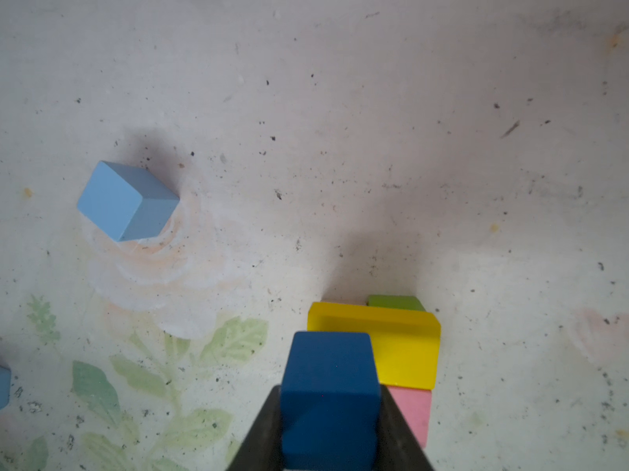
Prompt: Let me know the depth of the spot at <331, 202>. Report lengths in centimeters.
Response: 15.9 centimeters

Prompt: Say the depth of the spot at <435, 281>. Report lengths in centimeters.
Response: 15.4 centimeters

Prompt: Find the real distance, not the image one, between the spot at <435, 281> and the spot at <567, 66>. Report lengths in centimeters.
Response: 12.4 centimeters

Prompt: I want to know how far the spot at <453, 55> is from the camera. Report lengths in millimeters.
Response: 142 millimeters

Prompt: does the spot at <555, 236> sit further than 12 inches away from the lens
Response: No

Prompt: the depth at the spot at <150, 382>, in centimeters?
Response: 19.1 centimeters

